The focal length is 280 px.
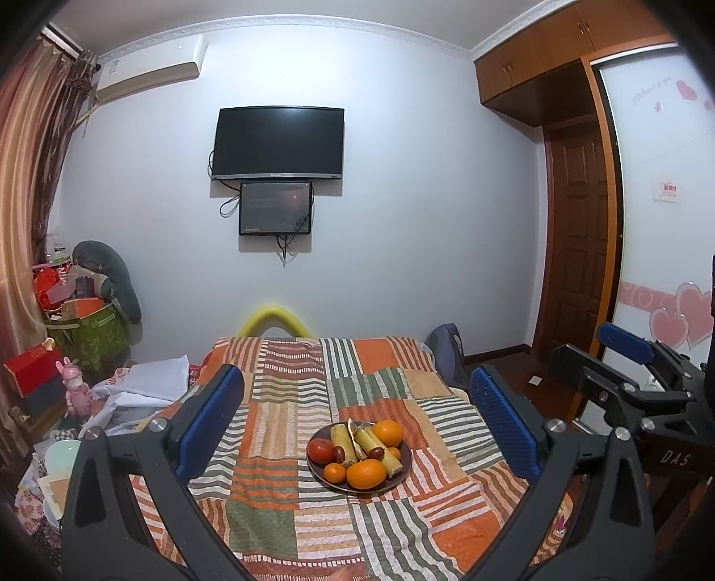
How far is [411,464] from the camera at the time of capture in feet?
1.40

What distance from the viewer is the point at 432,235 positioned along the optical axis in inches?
67.43

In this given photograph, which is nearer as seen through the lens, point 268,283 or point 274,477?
point 274,477

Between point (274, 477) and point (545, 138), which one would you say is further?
point (545, 138)

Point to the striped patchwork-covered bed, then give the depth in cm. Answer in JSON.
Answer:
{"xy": [286, 452], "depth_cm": 43.7}

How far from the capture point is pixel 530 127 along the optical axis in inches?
70.11

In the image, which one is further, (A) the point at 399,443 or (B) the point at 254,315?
(B) the point at 254,315

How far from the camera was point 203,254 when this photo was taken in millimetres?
1379

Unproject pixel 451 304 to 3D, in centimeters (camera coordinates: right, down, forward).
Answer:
(64.1, 11.2, 184.9)

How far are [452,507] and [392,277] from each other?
144.3 cm

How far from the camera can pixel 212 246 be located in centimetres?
138.6

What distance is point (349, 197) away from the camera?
5.029 feet

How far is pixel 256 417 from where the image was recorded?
52.5 cm

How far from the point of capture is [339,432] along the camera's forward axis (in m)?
0.47

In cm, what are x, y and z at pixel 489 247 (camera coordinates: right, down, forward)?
(95.7, -29.9, 184.9)

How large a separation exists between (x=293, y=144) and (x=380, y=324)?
1.20 metres

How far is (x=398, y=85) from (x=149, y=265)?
1.95m

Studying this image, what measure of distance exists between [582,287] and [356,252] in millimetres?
1707
